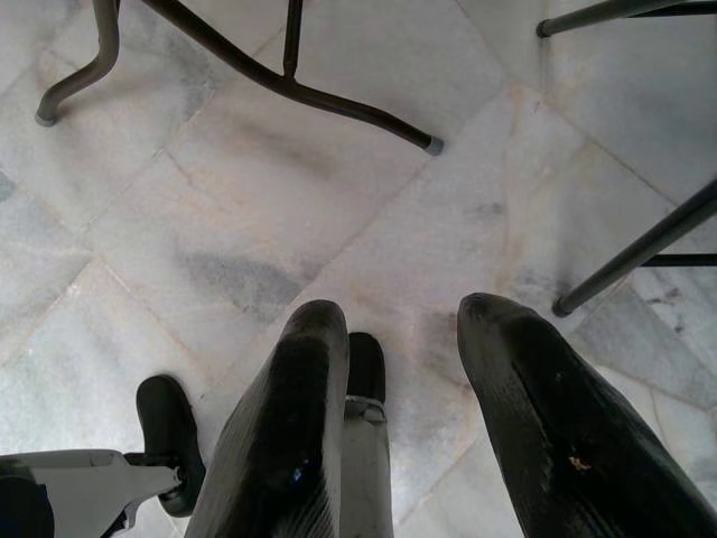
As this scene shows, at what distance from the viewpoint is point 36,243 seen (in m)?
0.702

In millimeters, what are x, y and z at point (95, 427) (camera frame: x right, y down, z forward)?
(-386, 236, 658)

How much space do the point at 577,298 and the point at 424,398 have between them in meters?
0.244

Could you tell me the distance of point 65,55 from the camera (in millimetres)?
742

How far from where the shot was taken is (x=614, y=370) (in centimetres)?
62.5

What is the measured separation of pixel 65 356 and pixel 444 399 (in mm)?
563

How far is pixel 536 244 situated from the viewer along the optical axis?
0.647 metres

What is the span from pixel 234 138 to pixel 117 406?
43.5 cm

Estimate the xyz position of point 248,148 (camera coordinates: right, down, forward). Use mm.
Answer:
(-171, -181, 692)

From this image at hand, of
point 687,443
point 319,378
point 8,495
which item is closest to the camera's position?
point 319,378

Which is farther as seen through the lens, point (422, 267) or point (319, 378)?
point (422, 267)

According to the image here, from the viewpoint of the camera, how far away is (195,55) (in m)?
0.719

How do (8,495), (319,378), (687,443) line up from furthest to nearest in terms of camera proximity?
(687,443), (8,495), (319,378)

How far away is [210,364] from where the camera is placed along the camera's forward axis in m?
0.656

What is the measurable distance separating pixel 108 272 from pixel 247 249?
0.219 metres

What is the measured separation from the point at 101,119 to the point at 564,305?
2.489 feet

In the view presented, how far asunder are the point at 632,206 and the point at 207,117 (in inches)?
25.51

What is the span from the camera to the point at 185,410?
2.100 feet

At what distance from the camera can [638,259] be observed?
464 mm

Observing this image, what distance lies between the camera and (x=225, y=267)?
0.672m

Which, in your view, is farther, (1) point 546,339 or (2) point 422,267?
(2) point 422,267

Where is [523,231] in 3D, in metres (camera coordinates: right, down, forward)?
(0.236, -0.050, 0.650)

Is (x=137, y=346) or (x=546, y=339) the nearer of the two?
(x=546, y=339)
